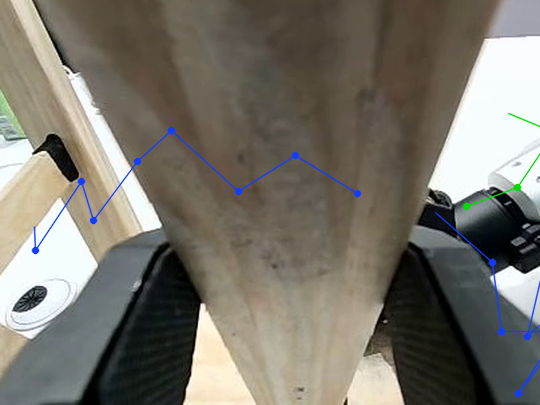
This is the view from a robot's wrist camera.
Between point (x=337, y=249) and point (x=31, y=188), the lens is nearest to point (x=337, y=249).
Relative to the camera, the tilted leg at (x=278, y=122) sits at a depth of 0.051 m.
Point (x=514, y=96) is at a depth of 0.491 m.
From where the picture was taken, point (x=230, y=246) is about 0.067 m away.
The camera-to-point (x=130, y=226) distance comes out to 0.282 m.
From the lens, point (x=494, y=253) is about 0.228 m away.
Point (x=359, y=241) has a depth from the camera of 0.066 m.
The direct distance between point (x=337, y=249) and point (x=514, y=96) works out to 0.534 m.
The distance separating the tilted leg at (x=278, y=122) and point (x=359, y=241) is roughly 0.026 m.
